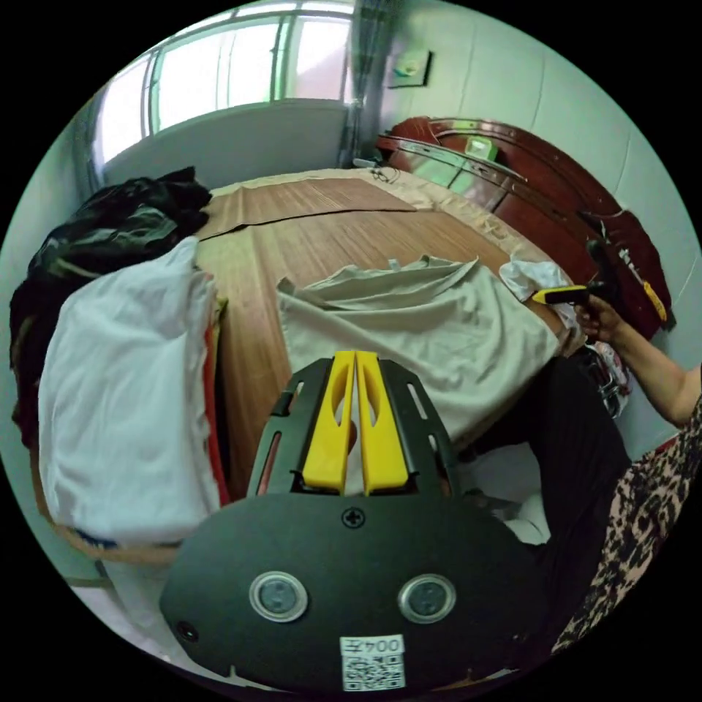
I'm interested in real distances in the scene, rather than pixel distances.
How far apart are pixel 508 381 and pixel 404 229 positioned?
24.72 inches

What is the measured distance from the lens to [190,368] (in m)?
0.193

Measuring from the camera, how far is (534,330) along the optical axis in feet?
1.423

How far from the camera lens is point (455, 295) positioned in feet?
1.571

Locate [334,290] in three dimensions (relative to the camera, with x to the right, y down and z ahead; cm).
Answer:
(-4.1, -14.4, 42.9)

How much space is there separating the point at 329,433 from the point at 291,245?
1.988 feet

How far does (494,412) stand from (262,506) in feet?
1.387

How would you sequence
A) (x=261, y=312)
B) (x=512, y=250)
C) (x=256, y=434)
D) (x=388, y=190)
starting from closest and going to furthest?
(x=256, y=434)
(x=261, y=312)
(x=512, y=250)
(x=388, y=190)

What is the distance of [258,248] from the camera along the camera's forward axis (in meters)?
0.518

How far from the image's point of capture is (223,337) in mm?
353

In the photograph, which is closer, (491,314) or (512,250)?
(491,314)

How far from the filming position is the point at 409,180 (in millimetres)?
1092

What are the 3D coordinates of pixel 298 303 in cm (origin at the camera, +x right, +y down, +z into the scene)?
(-10.3, -10.2, 37.3)

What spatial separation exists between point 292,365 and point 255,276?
0.283 m

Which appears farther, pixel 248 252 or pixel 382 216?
pixel 382 216

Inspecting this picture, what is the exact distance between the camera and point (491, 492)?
2.150 feet

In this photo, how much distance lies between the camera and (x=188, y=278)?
0.719ft

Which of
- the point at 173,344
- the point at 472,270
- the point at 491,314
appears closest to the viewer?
the point at 173,344

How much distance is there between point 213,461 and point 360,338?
0.294 meters

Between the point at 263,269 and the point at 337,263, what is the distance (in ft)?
0.624

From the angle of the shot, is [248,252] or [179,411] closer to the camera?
[179,411]

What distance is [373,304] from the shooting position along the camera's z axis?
427mm

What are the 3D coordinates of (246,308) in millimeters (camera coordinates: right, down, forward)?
(-224, -102, 393)
